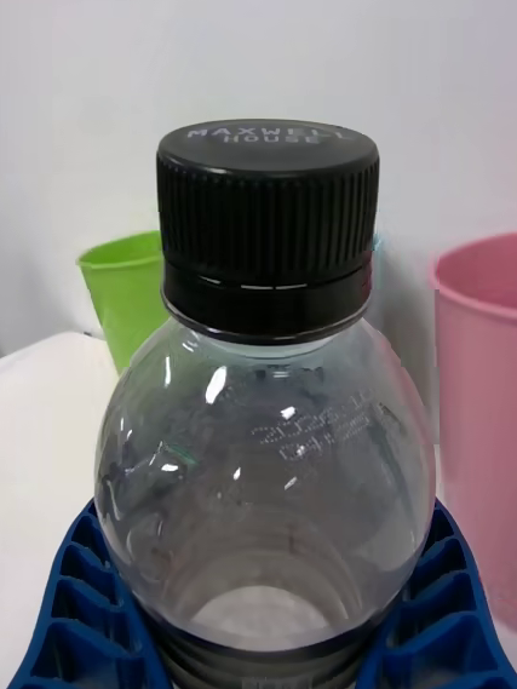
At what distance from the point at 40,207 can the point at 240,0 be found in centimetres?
58.1

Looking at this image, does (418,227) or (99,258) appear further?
(99,258)

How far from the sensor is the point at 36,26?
63.6 cm

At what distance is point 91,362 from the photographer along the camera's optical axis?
83.3 centimetres

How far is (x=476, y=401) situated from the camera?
10.26 inches

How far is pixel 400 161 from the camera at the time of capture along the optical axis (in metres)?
0.388

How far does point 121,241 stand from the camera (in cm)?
56.9

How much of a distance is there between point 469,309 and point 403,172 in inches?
7.73

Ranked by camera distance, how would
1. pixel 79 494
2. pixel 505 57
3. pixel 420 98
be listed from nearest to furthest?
pixel 505 57 < pixel 420 98 < pixel 79 494

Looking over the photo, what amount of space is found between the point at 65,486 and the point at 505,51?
559mm

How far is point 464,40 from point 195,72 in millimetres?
279

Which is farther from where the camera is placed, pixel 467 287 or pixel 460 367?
pixel 467 287

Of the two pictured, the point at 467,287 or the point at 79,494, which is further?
the point at 79,494

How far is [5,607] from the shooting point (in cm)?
39.0

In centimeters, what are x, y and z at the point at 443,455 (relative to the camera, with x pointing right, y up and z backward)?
(12.6, -7.5, -32.3)

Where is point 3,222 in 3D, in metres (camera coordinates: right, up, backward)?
(-0.542, 0.260, -0.997)

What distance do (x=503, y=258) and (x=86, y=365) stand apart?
0.688 meters

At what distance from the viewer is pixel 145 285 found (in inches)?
18.00

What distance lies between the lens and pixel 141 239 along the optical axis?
1.890 feet

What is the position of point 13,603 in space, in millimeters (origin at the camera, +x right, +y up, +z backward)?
(-201, -213, -393)

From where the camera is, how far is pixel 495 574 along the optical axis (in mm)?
301

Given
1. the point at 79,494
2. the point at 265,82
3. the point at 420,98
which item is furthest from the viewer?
the point at 79,494

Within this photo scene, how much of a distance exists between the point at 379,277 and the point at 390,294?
0.062ft
